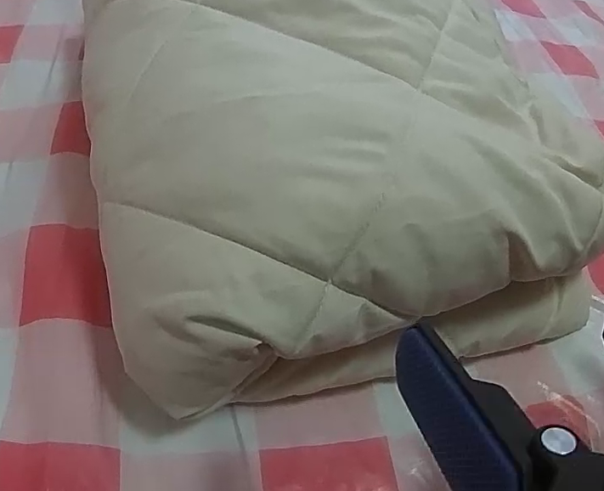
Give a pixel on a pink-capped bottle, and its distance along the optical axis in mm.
I can't answer that: there isn't a pink-capped bottle in the photo.
